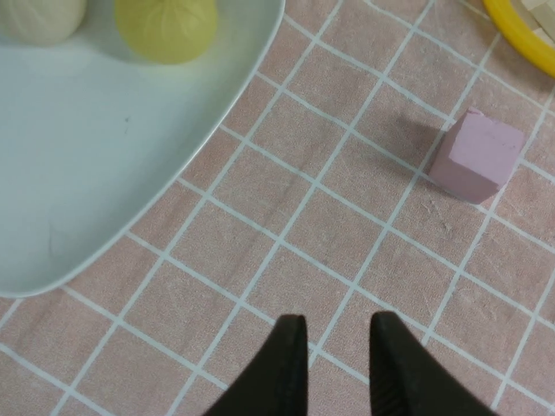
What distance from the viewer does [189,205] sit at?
30.3 cm

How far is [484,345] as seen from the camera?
28.5 cm

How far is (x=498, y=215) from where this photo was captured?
306 mm

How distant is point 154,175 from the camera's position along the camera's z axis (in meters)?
0.296

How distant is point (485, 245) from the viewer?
30.0 centimetres

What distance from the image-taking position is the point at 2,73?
316 millimetres

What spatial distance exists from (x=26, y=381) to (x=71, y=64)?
177 millimetres

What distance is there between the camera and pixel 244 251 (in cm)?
29.6

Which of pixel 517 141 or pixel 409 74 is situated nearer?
pixel 517 141

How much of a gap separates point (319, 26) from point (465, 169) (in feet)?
0.440

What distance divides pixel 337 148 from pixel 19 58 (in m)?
0.192

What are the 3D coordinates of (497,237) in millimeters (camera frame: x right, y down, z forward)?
(130, 17, 302)

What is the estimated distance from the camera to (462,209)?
306 mm

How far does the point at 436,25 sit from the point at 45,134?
0.813ft

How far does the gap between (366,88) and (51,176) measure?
0.622 ft

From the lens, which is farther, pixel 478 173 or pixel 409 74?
pixel 409 74

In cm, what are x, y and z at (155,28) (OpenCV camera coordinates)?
(-6.4, -9.5, 28.5)

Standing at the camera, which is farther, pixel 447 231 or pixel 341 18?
pixel 341 18

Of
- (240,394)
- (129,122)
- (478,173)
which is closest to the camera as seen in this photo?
(240,394)

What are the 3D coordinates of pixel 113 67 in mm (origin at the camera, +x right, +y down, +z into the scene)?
(-96, -82, 318)

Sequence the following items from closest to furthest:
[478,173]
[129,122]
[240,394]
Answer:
[240,394] → [478,173] → [129,122]

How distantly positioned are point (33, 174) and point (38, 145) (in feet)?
0.056

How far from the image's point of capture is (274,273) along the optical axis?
294 mm
